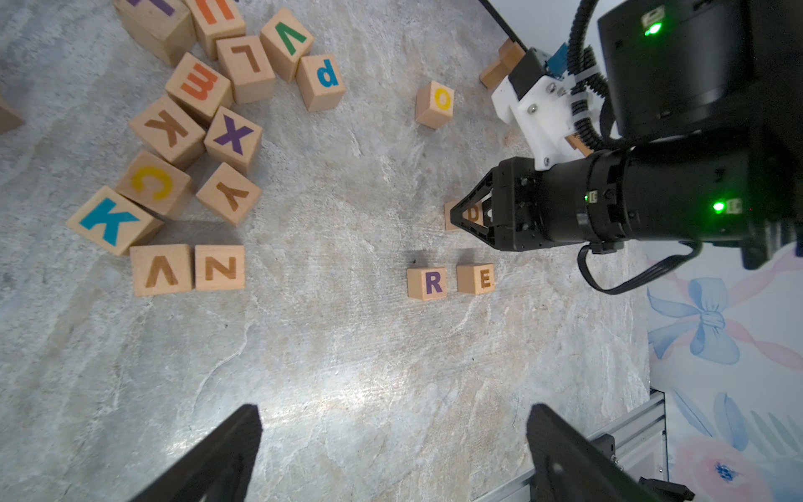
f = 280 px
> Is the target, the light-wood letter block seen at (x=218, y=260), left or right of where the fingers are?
Left, judging by the image.
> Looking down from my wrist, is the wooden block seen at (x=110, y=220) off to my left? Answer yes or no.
Yes.
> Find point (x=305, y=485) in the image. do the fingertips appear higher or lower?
In the image, the fingertips appear higher than point (x=305, y=485).
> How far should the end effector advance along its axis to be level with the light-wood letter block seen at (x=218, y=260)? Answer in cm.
Around 11.1 centimeters to go.
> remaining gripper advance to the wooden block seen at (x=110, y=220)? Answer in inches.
3.9 inches more.
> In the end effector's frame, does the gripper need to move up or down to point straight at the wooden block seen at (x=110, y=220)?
The gripper should go up.
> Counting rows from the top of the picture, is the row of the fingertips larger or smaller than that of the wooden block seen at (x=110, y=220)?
The row number is larger for the fingertips.
